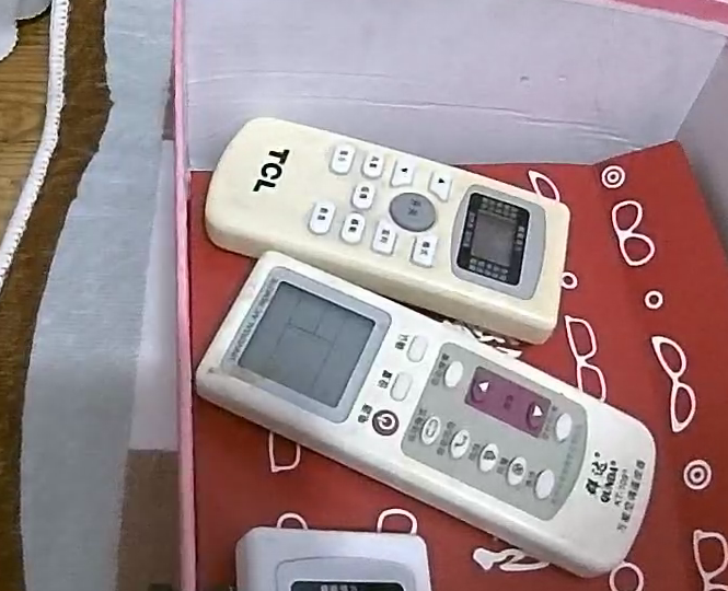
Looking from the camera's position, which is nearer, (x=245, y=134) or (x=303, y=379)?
(x=303, y=379)

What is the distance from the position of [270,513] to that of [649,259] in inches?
6.45

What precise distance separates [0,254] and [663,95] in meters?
0.26

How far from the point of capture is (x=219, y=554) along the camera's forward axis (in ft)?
0.71

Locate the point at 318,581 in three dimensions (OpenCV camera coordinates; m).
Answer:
(-0.011, 0.075, 0.206)

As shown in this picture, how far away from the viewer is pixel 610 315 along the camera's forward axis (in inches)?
10.93

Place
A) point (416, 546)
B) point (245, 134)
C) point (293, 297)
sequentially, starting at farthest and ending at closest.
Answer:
point (245, 134), point (293, 297), point (416, 546)

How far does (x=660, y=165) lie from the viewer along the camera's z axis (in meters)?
0.30

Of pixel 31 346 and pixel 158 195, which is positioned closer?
pixel 31 346

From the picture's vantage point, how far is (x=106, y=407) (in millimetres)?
250

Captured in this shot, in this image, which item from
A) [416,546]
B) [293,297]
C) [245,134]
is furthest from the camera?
[245,134]

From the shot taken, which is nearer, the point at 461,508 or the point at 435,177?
the point at 461,508

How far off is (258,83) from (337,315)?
0.282 feet

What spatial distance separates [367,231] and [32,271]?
0.12 m

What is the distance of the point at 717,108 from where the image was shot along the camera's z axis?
0.937 feet

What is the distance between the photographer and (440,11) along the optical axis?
0.847 feet

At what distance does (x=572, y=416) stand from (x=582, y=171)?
4.31 inches

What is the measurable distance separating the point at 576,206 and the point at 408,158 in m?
0.07

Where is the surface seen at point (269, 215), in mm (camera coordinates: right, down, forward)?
(-30, -26, 266)

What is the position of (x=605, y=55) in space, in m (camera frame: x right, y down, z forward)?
(0.089, -0.087, 0.278)

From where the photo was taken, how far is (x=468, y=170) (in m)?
0.31

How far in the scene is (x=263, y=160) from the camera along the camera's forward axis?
0.911 feet

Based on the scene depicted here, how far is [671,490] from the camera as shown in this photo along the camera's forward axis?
0.25m
